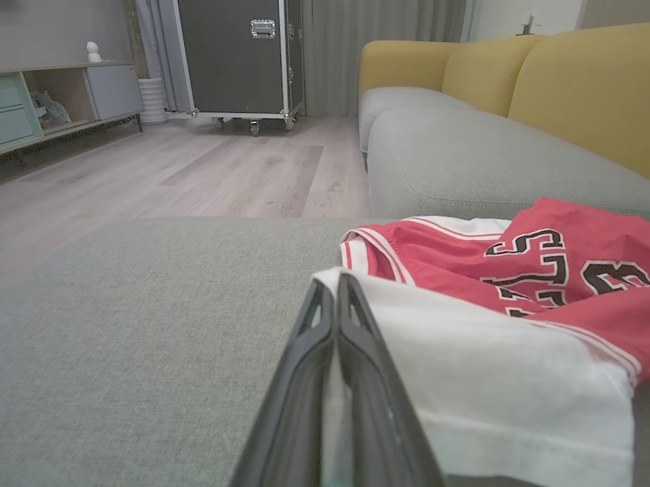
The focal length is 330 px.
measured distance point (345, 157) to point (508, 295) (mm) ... 1880
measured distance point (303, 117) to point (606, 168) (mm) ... 2888
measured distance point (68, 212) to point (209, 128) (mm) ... 1681
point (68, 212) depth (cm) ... 128.8
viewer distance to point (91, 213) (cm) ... 128.1
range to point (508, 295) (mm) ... 229
